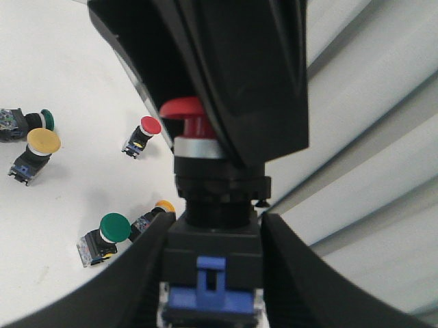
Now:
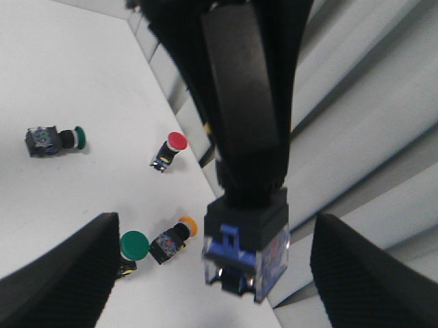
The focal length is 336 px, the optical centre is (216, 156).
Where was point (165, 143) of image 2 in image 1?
[138, 127]
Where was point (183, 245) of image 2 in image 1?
hidden
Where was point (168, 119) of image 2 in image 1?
[137, 106]
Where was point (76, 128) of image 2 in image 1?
[43, 111]
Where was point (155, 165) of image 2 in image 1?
[127, 151]
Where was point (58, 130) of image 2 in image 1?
[24, 113]
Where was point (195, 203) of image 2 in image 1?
[171, 189]
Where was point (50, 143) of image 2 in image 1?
[16, 126]
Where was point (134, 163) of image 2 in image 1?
[105, 149]
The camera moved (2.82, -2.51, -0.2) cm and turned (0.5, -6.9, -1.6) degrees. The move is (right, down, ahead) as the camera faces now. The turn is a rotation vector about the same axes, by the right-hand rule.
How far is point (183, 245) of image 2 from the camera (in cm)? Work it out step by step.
Same point in image 1: hidden, so can't triangulate
Estimated depth ≈ 52.8 cm
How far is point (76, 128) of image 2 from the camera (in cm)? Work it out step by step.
Same point in image 1: (43, 111)
Lens distortion: small
Corrected for the turn = (43, 111) rotated by (-0.5, 6.9, 1.6) degrees = (93, 112)
Parallax in x = 93 - 76 = 17 px
Pixels from centre = 93 - 216 = -123 px
Depth = (focal length × move right - pixels from centre × move ahead) / parallax = (336 × 2.82 - (-123) × (-0.2)) / 17 = (947.52 - 24.6) / 17 = 922.92 / 17 = 54.3 cm
